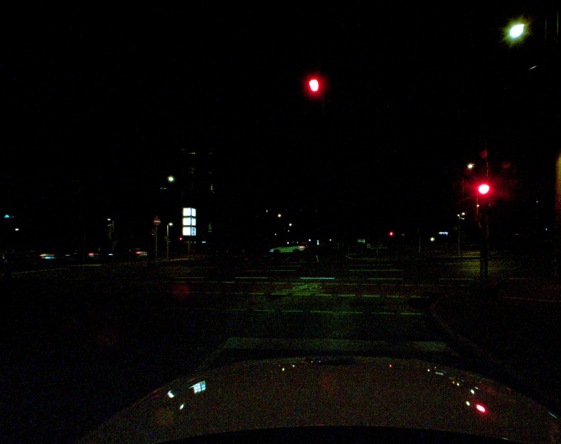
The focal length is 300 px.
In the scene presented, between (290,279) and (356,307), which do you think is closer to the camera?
(356,307)

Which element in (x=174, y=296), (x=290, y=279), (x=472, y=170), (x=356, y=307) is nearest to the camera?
(x=356, y=307)

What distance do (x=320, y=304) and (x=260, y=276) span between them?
711cm

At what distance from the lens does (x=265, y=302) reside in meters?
8.07

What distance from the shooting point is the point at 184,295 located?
940cm

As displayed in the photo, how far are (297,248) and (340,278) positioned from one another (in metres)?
26.9

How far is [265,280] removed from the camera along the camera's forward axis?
12862 mm

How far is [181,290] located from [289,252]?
30369 millimetres

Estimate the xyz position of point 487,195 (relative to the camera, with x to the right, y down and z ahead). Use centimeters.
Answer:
(572, -73, 778)

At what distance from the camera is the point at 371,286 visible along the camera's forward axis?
10.3 m

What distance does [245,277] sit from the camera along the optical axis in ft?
45.9

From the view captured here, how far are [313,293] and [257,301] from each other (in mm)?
1941

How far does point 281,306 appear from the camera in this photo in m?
7.51

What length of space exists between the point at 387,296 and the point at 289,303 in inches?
116

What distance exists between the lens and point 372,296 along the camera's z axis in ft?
28.1

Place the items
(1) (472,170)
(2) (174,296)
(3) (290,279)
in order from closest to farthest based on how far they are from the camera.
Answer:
(2) (174,296)
(3) (290,279)
(1) (472,170)

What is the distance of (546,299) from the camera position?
22.0 feet

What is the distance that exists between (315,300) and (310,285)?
9.16ft

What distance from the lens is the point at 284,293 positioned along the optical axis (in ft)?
30.9

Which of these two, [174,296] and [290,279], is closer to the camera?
[174,296]

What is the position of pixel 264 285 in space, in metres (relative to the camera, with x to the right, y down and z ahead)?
(-0.56, 2.29, 11.10)

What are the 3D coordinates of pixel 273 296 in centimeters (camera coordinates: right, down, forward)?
(-18, 214, 880)
